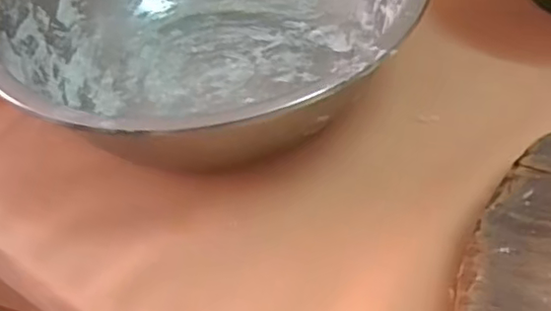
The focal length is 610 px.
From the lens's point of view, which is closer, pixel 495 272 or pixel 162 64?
pixel 495 272

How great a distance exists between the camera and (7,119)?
52.0 centimetres

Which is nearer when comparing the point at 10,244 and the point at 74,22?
the point at 10,244

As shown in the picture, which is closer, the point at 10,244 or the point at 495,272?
the point at 495,272

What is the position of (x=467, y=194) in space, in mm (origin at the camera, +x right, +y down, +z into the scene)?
(134, 27, 425)

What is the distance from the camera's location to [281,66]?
1.790 ft

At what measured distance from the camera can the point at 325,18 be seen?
0.58m

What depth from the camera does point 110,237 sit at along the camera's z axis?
0.43 m

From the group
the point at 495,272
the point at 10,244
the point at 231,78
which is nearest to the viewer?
the point at 495,272

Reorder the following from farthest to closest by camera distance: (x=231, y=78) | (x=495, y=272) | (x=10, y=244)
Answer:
(x=231, y=78)
(x=10, y=244)
(x=495, y=272)

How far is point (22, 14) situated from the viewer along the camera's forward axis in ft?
1.67

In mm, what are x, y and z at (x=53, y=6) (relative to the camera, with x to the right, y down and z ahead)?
(-199, -134, 547)

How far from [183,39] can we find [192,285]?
0.27m

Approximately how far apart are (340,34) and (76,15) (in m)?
0.24

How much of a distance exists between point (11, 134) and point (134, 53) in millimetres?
138

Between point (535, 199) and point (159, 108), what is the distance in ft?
1.00

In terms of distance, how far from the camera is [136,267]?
41.4 centimetres

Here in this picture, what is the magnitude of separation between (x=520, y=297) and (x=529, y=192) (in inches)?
2.91

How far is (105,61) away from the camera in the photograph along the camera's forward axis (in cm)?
57.2

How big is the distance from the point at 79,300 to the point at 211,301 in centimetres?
9.3

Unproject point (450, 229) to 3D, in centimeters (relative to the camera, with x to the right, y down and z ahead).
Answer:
(11.6, 4.9, 40.3)

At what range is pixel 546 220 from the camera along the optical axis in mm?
361

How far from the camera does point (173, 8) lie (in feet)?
2.00
